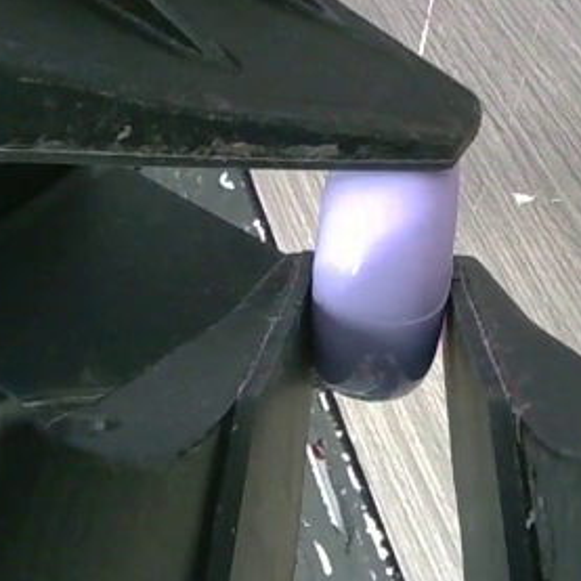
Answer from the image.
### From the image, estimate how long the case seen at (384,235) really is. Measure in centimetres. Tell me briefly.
From one end to the other, the case seen at (384,235) is roughly 4 cm.

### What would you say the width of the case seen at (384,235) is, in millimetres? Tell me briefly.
The breadth of the case seen at (384,235) is about 20 mm.

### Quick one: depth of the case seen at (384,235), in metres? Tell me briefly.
The distance between the lens and the case seen at (384,235) is 0.11 m.

